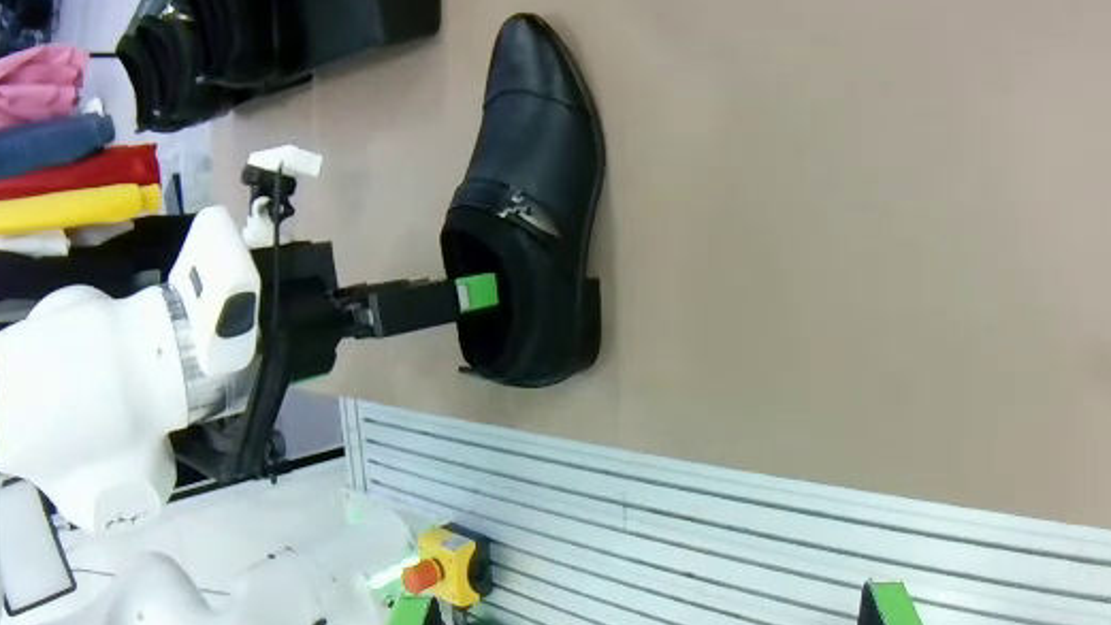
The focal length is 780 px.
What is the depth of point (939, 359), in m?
0.424
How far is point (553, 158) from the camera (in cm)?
50.9
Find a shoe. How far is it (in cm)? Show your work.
Location: (519, 222)
Endpoints: (453, 199), (596, 203)
Apparent size = sqrt((596 - 453)^2 + (203 - 199)^2) = 143 px
Physical size: about 9.8 cm
Distance from the camera = focal length * physical size / apparent size = 780 * 9.8 / 143 = 53.5 cm
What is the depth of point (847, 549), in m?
0.632
